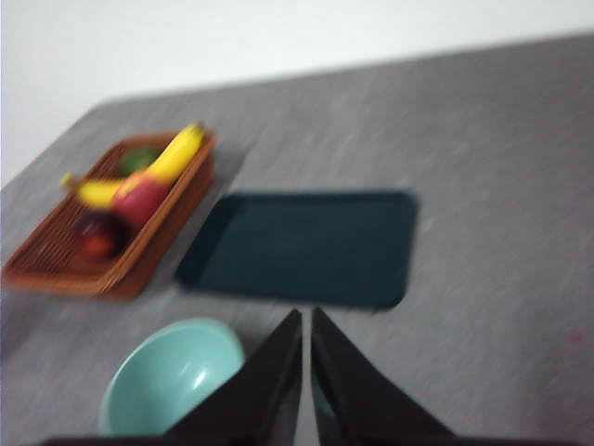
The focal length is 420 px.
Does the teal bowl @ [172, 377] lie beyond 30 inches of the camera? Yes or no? No.
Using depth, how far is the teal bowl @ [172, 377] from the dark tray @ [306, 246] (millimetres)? 188 millimetres.
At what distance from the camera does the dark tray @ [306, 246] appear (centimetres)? 46.8 centimetres.
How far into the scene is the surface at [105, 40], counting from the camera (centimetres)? 88.0 centimetres.
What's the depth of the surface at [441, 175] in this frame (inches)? 19.4 inches.
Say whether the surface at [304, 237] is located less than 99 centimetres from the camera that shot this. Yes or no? Yes.
